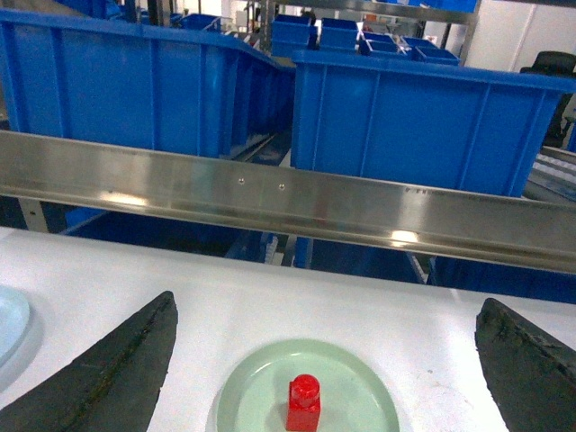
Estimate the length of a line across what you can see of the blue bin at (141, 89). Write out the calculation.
True size ≈ 15.6 cm
Edges: (135, 147), (148, 26)
Size in pixels = √((148 − 135)² + (147 − 26)²) = 122 px
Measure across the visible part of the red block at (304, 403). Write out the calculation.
True size ≈ 3.0 cm
Edges: (288, 402), (320, 404)
Size in pixels = √((320 − 288)² + (404 − 402)²) = 32 px
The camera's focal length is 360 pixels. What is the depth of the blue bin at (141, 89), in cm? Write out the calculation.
Depth = focal length × true size / size in pixels = 360 × 15.6 / 122 = 46.0 cm
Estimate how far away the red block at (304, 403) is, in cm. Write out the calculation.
Depth = focal length × true size / size in pixels = 360 × 3.0 / 32 = 33.8 cm
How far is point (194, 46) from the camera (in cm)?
44.1
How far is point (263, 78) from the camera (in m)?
0.69
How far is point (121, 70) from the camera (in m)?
0.46
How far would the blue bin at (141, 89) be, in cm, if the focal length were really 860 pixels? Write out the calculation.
Depth = focal length × true size / size in pixels = 860 × 15.6 / 122 = 110.0 cm
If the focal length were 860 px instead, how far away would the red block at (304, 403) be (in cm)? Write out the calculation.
Depth = focal length × true size / size in pixels = 860 × 3.0 / 32 = 80.6 cm
